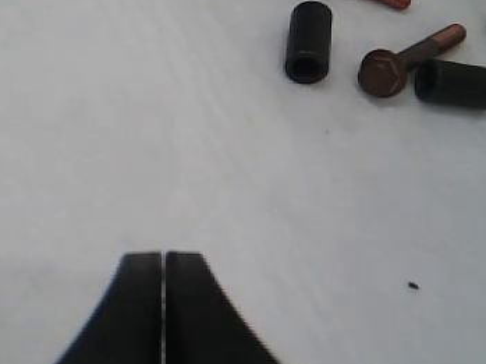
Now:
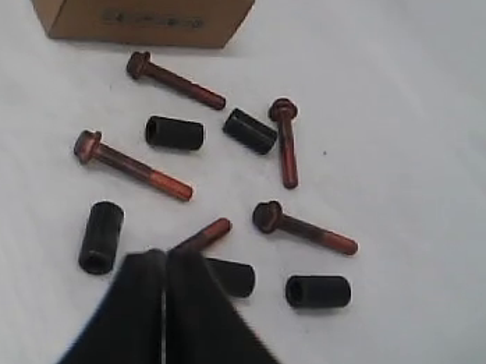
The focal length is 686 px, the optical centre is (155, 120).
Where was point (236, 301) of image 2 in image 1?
[483, 114]
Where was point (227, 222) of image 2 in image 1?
[461, 28]
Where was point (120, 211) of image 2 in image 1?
[329, 12]
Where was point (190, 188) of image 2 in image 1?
out of view
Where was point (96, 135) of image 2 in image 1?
out of view
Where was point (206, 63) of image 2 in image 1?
out of view
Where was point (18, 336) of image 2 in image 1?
[225, 142]
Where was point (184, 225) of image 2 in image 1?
[404, 33]
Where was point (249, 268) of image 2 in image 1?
out of view
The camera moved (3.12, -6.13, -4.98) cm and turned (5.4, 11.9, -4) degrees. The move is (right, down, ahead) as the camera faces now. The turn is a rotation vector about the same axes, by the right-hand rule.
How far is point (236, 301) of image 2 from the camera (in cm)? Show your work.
Same point in image 1: (483, 114)
Lens distortion: small
With the camera's turn undone = (483, 114) rotated by (-5.4, -11.9, 4) degrees = (320, 194)
Disparity in y = 194 - 301 = -107 px
Pixels from centre = 194 - 120 = 74 px
Depth = (focal length * move down - pixels from centre * move ahead) / disparity = (686 * (-6.13) - 74 * (-4.98)) / (-107) = (-4205.18 - (-368.52)) / (-107) = -3836.66 / (-107) = 35.9 cm
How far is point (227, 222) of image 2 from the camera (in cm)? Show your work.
Same point in image 1: (461, 28)
Lens distortion: small
With the camera's turn undone = (461, 28) rotated by (-5.4, -11.9, 4) degrees = (304, 112)
Disparity in y = 112 - 222 = -110 px
Pixels from centre = 112 - 120 = -8 px
Depth = (focal length * move down - pixels from centre * move ahead) / disparity = (686 * (-6.13) - (-8) * (-4.98)) / (-110) = (-4205.18 - 39.84) / (-110) = -4245.02 / (-110) = 38.6 cm
